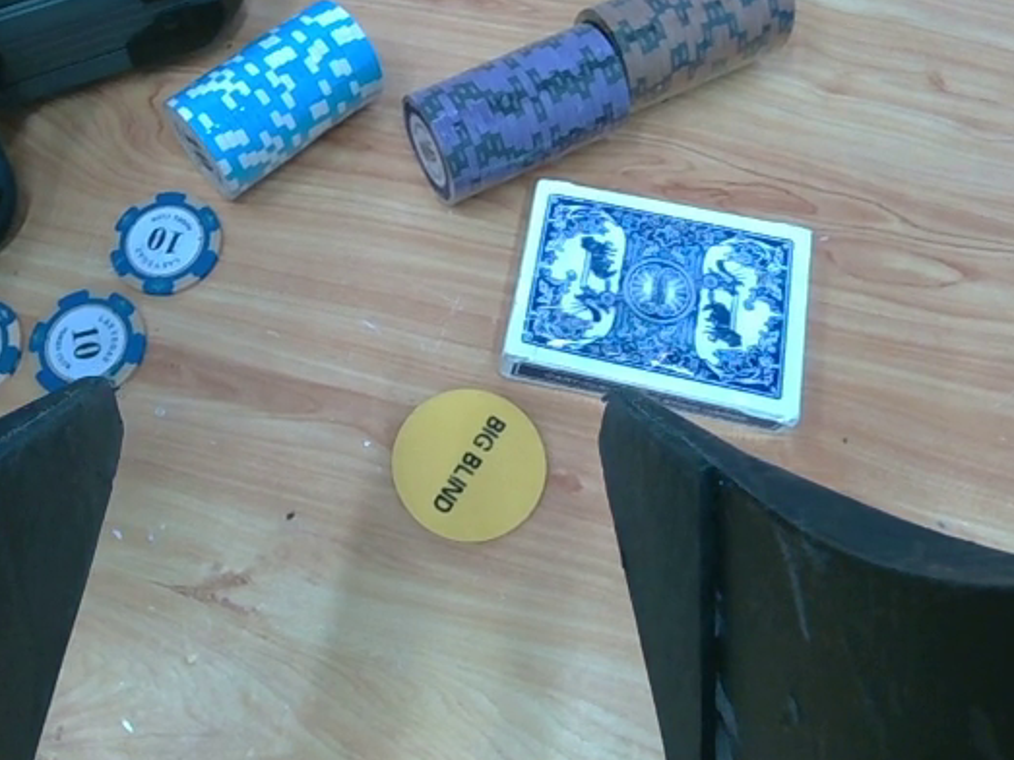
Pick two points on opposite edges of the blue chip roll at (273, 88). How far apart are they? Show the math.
Actual span ≈ 3.9 cm
Edge pixels: (245, 47), (310, 144)
Span in pixels = √((310 - 245)² + (144 - 47)²) = 117 px
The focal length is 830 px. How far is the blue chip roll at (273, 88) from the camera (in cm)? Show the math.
Depth = focal length · actual span / span in pixels = 830 · 3.9 / 117 = 27.7 cm
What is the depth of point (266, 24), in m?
0.334
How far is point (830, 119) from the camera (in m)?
0.306
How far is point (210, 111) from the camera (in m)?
0.271
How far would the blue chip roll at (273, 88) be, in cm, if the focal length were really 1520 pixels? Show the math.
Depth = focal length · actual span / span in pixels = 1520 · 3.9 / 117 = 50.7 cm
